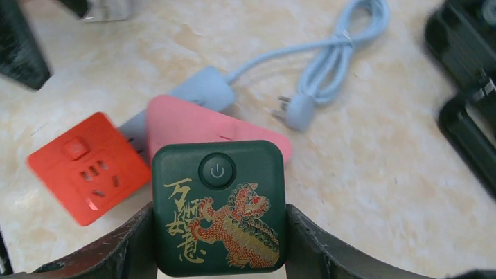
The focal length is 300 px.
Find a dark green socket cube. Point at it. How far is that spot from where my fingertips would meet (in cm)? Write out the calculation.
Where the fingertips would meet: pixel (224, 209), depth: about 14.9 cm
Dark green socket cube: pixel (219, 194), depth: about 12.2 cm
Forward = object depth - fingertip depth = 12.2 - 14.9 = -2.7 cm
Right of the fingertips: about -0.2 cm
Down from the fingertips: about -1.0 cm
Total distance = sqrt(forward^2 + right^2 + down^2) = sqrt((-2.7)^2 + (-0.2)^2 + (-1.0)^2) = 2.9 cm
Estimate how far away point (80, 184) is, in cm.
19.8
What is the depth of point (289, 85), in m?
0.34
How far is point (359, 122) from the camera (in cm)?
33.0
